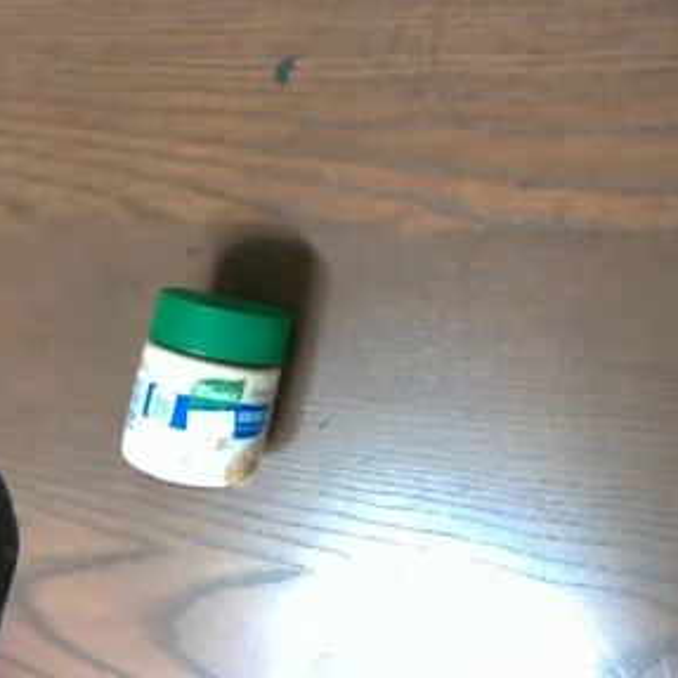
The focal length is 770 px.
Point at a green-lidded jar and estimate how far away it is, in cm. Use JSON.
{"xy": [218, 336], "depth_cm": 35.0}
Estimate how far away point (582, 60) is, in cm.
37.4
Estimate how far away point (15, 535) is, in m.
0.096
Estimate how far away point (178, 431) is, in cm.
34.7
